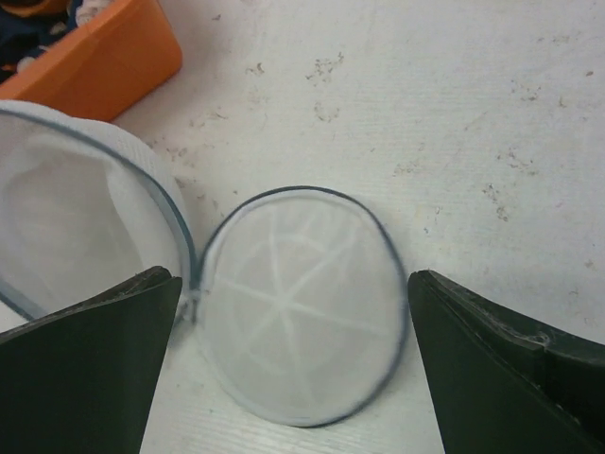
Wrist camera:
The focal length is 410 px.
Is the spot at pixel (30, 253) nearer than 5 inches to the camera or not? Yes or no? No.
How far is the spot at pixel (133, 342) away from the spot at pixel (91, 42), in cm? ~29.4 centimeters.
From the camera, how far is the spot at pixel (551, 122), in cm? ~28.8 centimeters.
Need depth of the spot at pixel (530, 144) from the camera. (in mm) ~288 millimeters.
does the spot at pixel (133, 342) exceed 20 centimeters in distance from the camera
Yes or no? No.
